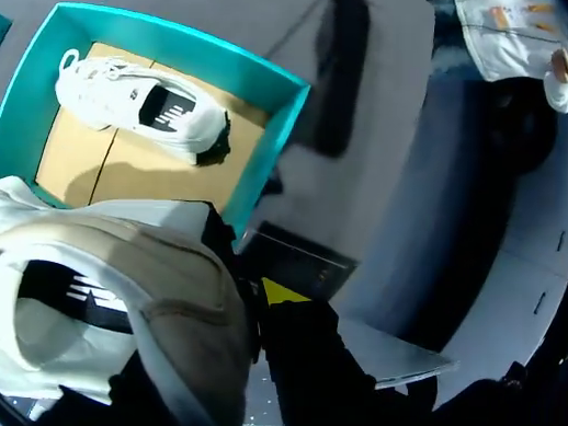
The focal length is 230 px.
Q: Of the surface at (216, 99) and the surface at (322, 202), which has the smaller depth?
A: Weighing the surface at (216, 99) against the surface at (322, 202) for camera distance, the nearer is the surface at (216, 99).
Q: Of the surface at (223, 76) and the surface at (356, 87), which has the smaller depth?
A: Weighing the surface at (223, 76) against the surface at (356, 87) for camera distance, the nearer is the surface at (223, 76).
Q: How far is the surface at (61, 118) from me, looking through this camera, in millimeters?
A: The camera sees the surface at (61, 118) at a depth of 230 millimeters.
Q: So how far is the surface at (65, 121) from the surface at (356, 87), in millimeters?
A: A string stretched from the surface at (65, 121) to the surface at (356, 87) would measure 522 millimeters.
Q: what depth is the surface at (65, 121) at
In millimeters, please.
A: The surface at (65, 121) lies at roughly 234 millimeters from the camera.
Q: depth from camera for the surface at (305, 266)
In millimeters, please.
A: From the lens, the surface at (305, 266) is about 406 millimeters away.
